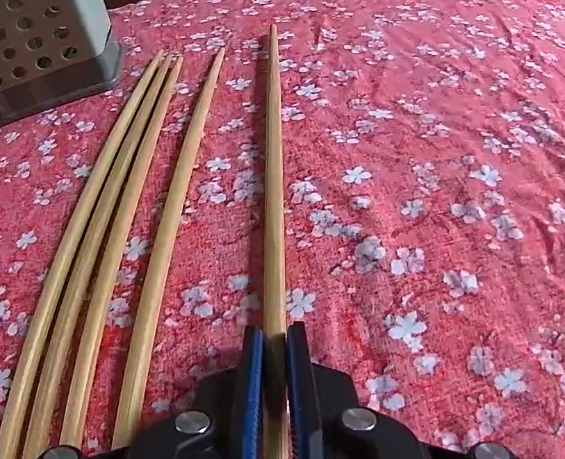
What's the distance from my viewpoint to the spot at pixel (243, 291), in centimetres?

14.4 centimetres

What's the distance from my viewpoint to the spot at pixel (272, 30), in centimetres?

25.5 centimetres

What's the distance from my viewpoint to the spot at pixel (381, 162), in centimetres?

17.5 centimetres

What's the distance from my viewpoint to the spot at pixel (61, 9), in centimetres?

19.0 centimetres

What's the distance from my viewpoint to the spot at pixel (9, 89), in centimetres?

21.7 centimetres

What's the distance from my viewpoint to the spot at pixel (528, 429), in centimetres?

10.3 centimetres

